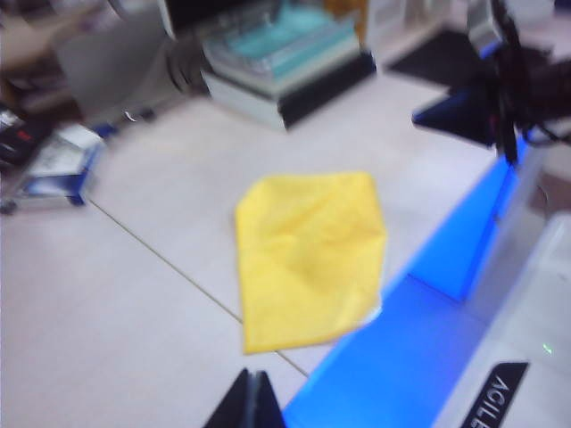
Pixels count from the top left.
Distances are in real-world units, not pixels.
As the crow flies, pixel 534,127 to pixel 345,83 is 47.2 centimetres.
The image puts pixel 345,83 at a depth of 81.3 centimetres.
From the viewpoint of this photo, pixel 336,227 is 47.5 centimetres away.
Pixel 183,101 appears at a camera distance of 83.2 centimetres.
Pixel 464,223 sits 114.1 centimetres from the camera.
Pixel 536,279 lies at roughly 47.2 centimetres from the camera.
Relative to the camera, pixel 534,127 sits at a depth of 39.6 centimetres.
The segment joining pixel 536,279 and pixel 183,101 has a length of 69.4 centimetres.
